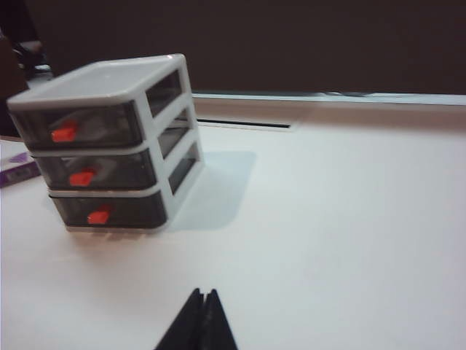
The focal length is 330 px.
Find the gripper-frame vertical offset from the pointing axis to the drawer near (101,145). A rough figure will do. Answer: You'd move 59 millimeters down.
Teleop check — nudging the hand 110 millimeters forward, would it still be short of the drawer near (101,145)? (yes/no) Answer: Yes.
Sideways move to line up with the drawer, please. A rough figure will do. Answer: Best guess: 123 millimeters left.
